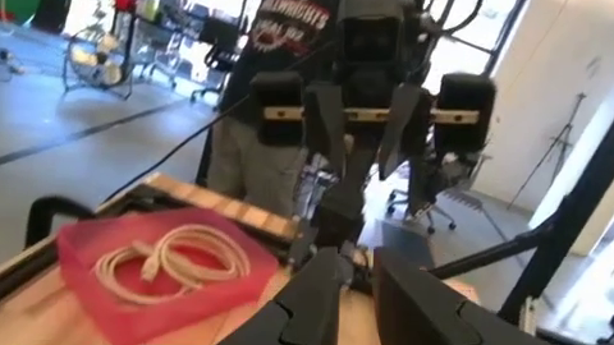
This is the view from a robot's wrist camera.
Query: What is the depth value of the spot at x=534, y=182? Answer in meters.
Result: 4.60 m
Query: So which is further, the spot at x=330, y=240 or the spot at x=123, y=114?
Result: the spot at x=123, y=114
Query: Please give distance of the spot at x=58, y=162 from the spot at x=218, y=49. Answer in meters.
Result: 2.16 m
Query: What's the length of the vector from the spot at x=534, y=182 to the spot at x=292, y=294? Answer in meters.
Result: 5.20 m
Query: Estimate depth: the spot at x=511, y=254. Answer in meters.
Result: 0.70 m
Query: What's the camera depth reading for the spot at x=292, y=294? Answer in meters.
Result: 0.08 m
Query: Estimate depth: the spot at x=218, y=49. Answer in meters.
Result: 4.35 m
